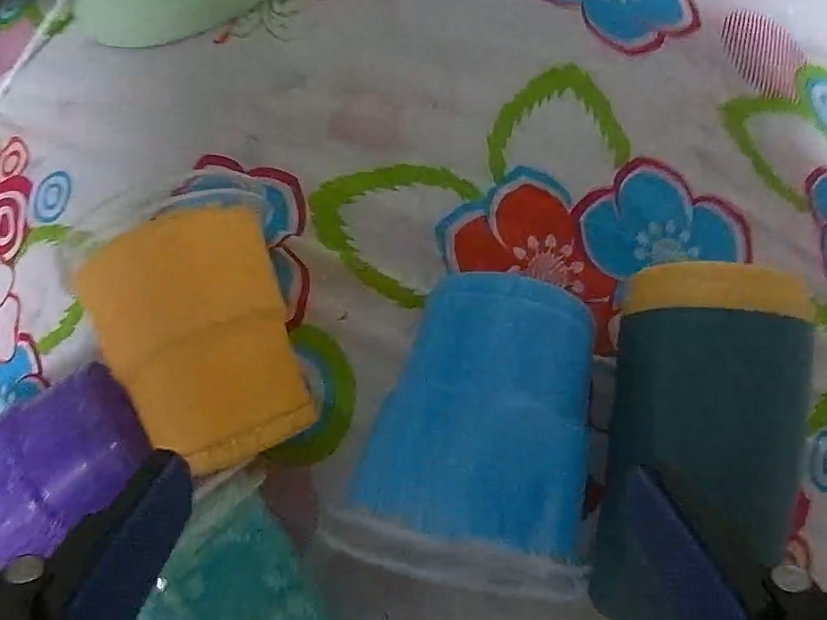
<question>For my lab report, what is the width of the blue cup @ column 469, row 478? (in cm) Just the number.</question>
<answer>5.8</answer>
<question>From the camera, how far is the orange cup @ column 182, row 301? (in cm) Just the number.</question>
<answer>14.5</answer>
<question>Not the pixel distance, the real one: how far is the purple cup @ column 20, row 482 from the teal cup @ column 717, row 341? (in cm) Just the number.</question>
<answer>21.3</answer>
